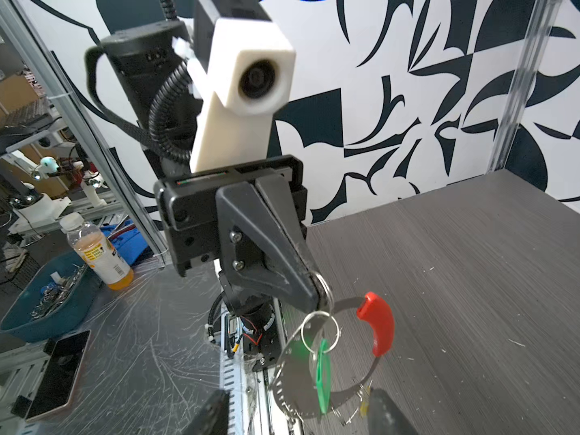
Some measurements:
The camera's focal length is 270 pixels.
Which side would I find the green tag near (x=324, y=362) on relative to my fingers, left or right? right
By how much should the gripper move forward to bring its tips level with the green tag near (x=324, y=362)? Roughly is fine. 0.04 m
